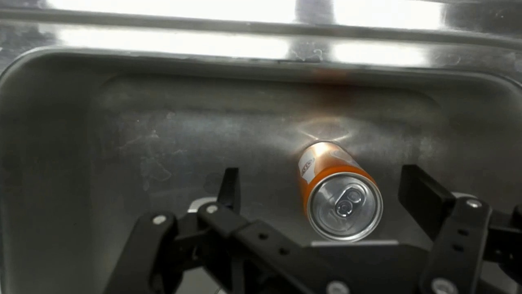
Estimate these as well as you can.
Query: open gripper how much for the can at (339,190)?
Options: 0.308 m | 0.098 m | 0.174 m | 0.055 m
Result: 0.055 m
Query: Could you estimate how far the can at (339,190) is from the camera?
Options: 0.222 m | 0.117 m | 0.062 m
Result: 0.222 m
